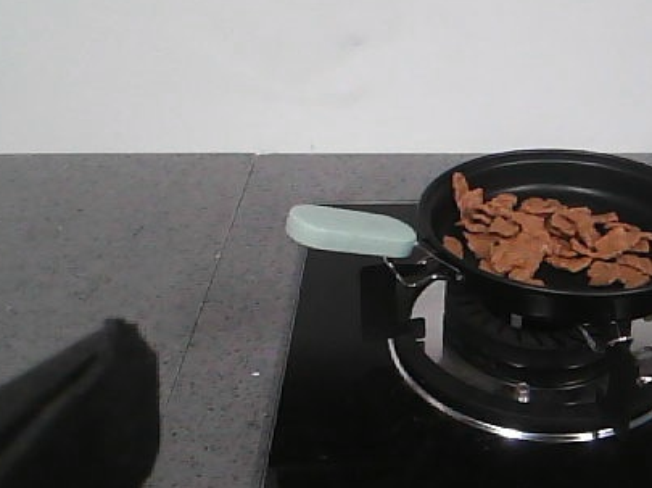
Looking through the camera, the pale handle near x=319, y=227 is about 35.9 centimetres away.
